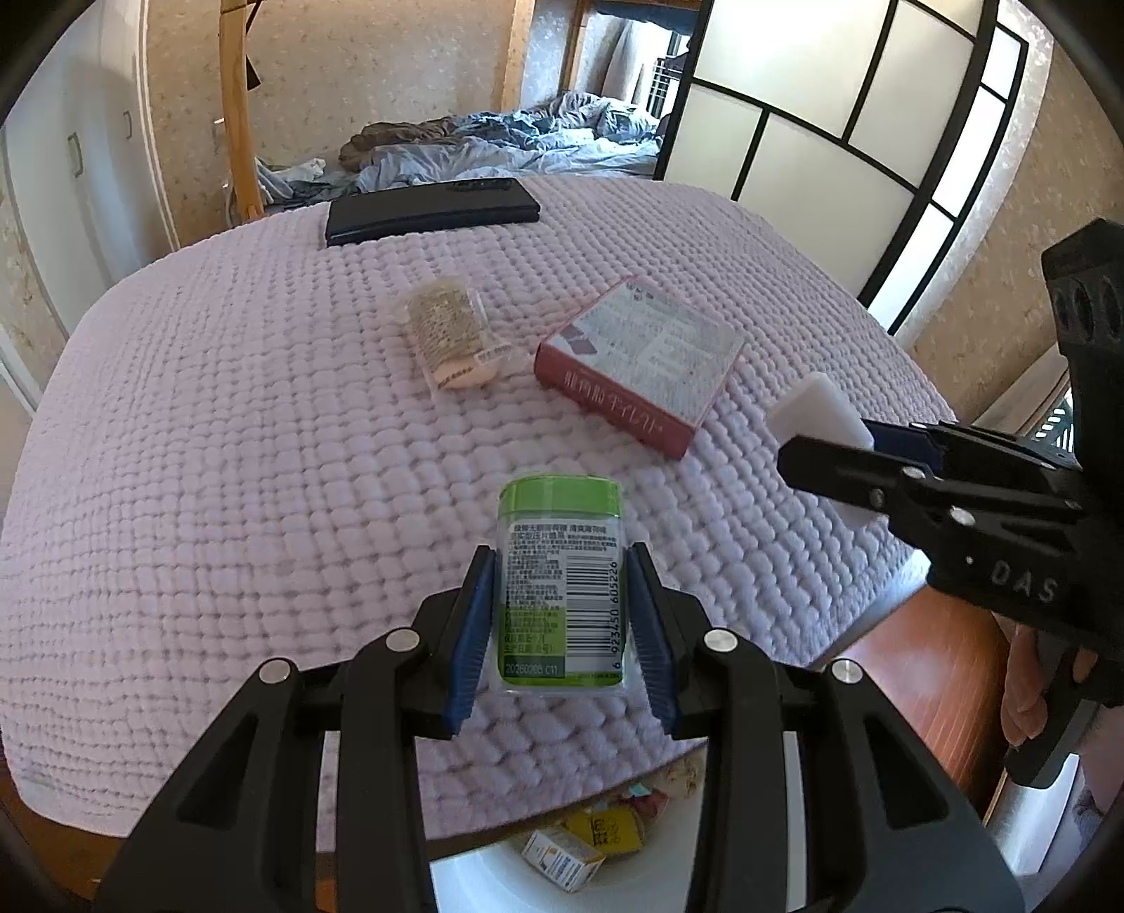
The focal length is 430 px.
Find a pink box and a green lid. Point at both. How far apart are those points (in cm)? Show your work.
Pink box: at (636, 362), depth ≈ 18.6 cm
Green lid: at (561, 496), depth ≈ 11.4 cm
Gap in the image plane ≈ 6.3 cm
Depth gap = 18.6 - 11.4 = 7.2 cm
Distance = sqrt(gap in the image plane^2 + depth gap^2) = sqrt(6.3^2 + 7.2^2) = 9.6 cm
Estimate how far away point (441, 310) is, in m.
0.20
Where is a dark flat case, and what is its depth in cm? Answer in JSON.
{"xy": [433, 211], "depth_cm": 26.9}
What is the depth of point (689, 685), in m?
0.07
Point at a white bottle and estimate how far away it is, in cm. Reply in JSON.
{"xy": [819, 415], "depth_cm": 12.2}
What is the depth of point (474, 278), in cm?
24.5
